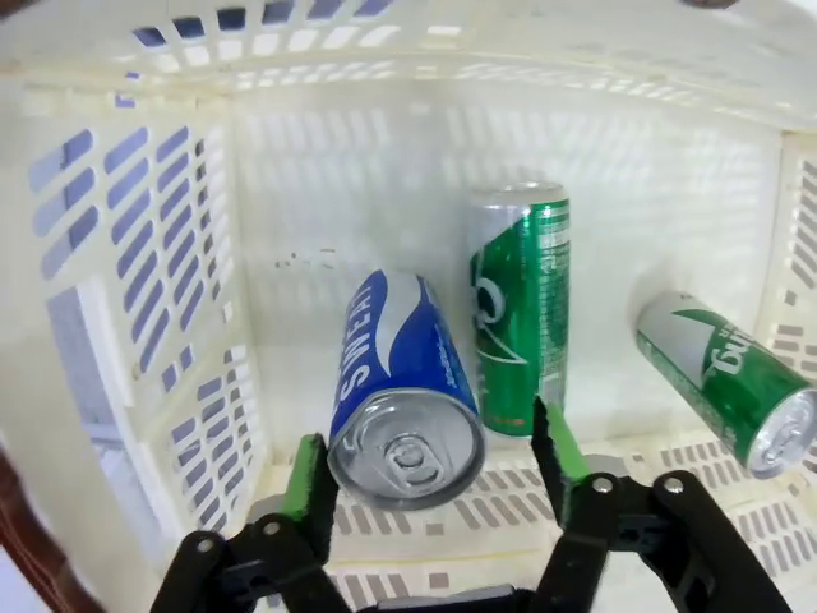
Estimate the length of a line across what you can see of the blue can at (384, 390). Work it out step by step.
Actual size ≈ 4.7 cm
Opposite edges: (336, 390), (471, 390)
Size in pixels = 471 - 336 = 135 px
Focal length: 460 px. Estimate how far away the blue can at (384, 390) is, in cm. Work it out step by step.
Depth = focal length × actual size / size in pixels = 460 × 4.7 / 135 = 16.0 cm
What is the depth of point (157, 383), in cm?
15.9
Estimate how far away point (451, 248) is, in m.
0.257
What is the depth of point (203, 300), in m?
0.207
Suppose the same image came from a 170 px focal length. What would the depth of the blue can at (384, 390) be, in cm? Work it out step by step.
Depth = focal length × actual size / size in pixels = 170 × 4.7 / 135 = 5.9 cm
